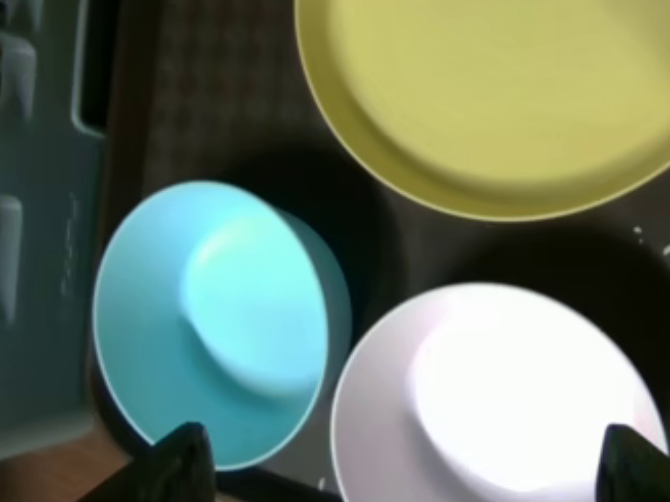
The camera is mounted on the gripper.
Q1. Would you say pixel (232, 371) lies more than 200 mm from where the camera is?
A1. yes

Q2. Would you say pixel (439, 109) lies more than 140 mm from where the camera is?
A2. yes

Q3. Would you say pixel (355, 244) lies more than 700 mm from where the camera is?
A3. no

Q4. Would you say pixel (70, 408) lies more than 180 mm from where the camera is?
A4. yes

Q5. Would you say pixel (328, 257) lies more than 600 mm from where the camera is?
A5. no

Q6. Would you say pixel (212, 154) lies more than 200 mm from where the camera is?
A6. yes

